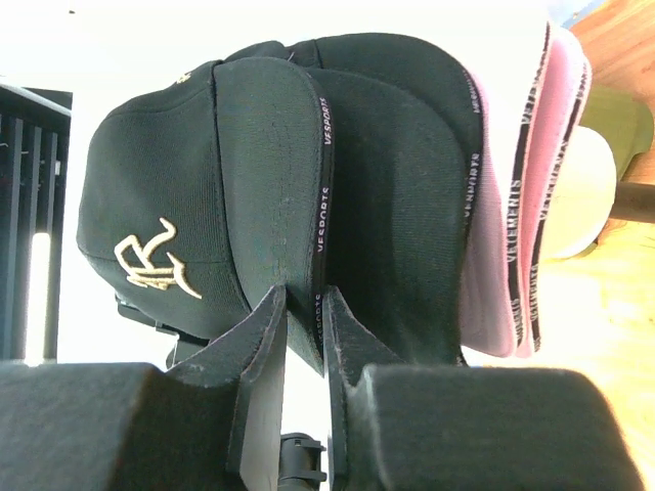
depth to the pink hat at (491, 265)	14.9 cm.
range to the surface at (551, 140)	14.4 cm.
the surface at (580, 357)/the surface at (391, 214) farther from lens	The surface at (580, 357).
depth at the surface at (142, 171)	19.5 cm.
